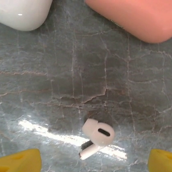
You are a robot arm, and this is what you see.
does the gripper need to shift right to line up with the salmon-pink case at (145, 16)
1) No
2) Yes

2) Yes

In the wrist camera image, what side-to-side and up-down translation aligns the tool tip with the white case at (11, 12)?
1) left by 4.3 centimetres, down by 7.6 centimetres
2) right by 4.3 centimetres, up by 7.6 centimetres
3) left by 4.3 centimetres, up by 7.6 centimetres
4) right by 4.3 centimetres, down by 7.6 centimetres

3) left by 4.3 centimetres, up by 7.6 centimetres

The salmon-pink case at (145, 16): still ahead of the fingertips after they advance 4.4 centimetres in the direction they face?
1) No
2) Yes

1) No

